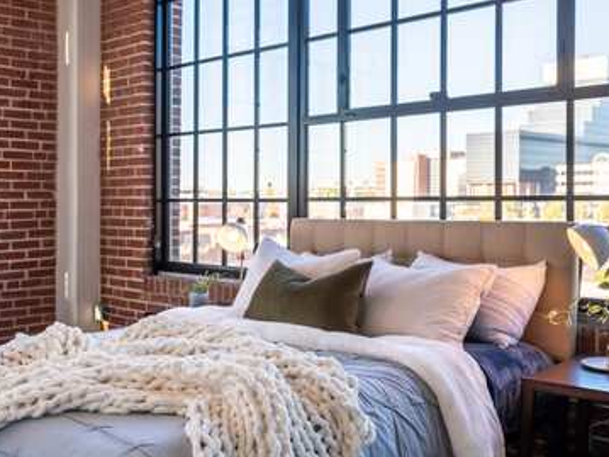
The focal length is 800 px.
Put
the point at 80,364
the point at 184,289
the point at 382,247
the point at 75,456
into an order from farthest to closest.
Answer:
the point at 184,289 > the point at 382,247 > the point at 80,364 > the point at 75,456

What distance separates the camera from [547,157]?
381cm

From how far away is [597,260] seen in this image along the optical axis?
3.04 metres

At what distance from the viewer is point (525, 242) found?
3.65m

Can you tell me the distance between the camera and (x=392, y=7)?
4.33 metres

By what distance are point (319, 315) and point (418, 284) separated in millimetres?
439

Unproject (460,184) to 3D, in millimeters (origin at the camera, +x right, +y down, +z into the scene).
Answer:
(788, -226, 4102)

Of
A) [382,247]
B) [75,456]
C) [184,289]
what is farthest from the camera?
[184,289]

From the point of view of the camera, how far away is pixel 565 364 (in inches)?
130

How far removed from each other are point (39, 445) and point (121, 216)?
3.64m

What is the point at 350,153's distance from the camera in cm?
457

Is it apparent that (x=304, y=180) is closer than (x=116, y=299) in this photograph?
Yes

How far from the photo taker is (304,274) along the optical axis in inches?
151

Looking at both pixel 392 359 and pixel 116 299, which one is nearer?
pixel 392 359

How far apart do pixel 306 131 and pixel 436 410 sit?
7.60 feet

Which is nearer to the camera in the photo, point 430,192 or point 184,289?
point 430,192

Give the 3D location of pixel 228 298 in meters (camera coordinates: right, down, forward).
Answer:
(-0.47, 0.42, 4.87)

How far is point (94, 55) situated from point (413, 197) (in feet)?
9.20

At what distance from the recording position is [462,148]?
4086 millimetres

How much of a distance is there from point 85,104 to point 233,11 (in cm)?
135

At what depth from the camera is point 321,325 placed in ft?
11.0

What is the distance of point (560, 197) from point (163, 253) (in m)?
2.90

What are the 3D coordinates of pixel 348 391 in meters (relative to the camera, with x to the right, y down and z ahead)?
(0.13, 0.50, 2.50)
